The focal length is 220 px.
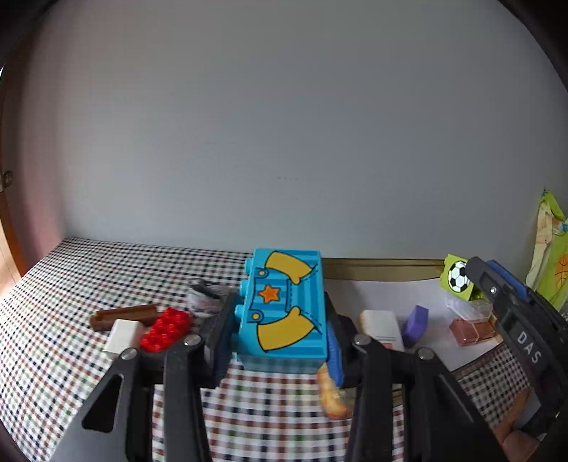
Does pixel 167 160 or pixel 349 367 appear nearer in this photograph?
pixel 349 367

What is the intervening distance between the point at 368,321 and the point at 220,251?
0.871 ft

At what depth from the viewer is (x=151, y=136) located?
286mm

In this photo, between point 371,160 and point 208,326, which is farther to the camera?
point 371,160

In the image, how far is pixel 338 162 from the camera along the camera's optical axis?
313 mm

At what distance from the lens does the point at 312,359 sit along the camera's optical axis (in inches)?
2.99

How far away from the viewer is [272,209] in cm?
34.4

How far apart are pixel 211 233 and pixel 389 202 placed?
0.307 m

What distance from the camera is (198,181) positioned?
322 millimetres

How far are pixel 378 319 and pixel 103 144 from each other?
1.699 ft

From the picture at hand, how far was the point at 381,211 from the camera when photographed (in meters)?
0.345

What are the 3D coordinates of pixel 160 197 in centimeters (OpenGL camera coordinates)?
(-21.1, 6.0, -33.0)

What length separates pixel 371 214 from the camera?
1.137ft

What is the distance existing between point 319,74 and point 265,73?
7.7cm

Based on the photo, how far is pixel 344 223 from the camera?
1.161 ft

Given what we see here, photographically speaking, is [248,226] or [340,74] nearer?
[340,74]

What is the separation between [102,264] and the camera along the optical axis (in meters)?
0.288

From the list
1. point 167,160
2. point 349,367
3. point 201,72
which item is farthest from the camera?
point 167,160

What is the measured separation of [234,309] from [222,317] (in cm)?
1.1

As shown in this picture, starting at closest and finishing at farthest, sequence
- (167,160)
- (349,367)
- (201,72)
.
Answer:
1. (349,367)
2. (201,72)
3. (167,160)

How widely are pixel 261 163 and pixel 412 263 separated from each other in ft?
0.913

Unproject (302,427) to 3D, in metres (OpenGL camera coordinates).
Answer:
(0.017, -0.163, -0.127)

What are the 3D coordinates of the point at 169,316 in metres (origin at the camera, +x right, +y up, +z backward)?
(-0.125, -0.092, -0.202)
